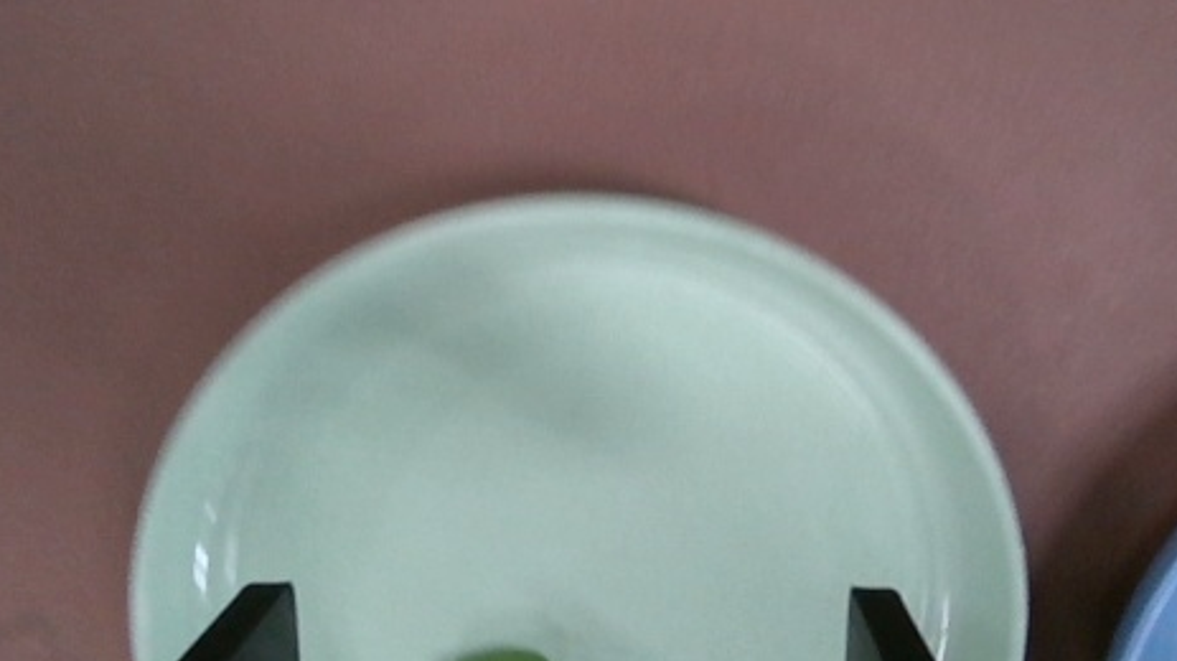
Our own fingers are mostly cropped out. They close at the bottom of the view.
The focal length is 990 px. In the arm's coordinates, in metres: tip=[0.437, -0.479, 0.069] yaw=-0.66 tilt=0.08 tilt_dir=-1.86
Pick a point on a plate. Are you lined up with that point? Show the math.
Plate: at (606, 436)
Going straight down, the gripper lands at: (581, 488)
Offset right in the picture ~ 0.006 m
Offset up in the picture ~ 0.014 m
Picture right, in the arm's axes = (cos(yaw), sin(yaw)) = (cos(-0.66), sin(-0.66)) = (0.790, -0.613)
Picture up, in the arm's axes = (-sin(yaw), cos(yaw)) = (0.613, 0.790)
Move = offset right * picture right + offset up * picture up = 0.006 * (0.790, -0.613) + 0.014 * (0.613, 0.790) = (0.013, 0.007) m
Goal = tip + move = (0.437, -0.479) + (0.013, 0.007) = (0.450, -0.472) m
Distance to move = sqrt(0.013**2 + 0.007**2) = 0.015 m
Lined up (within 0.02 m)? 0.015 < 0.02, so yes
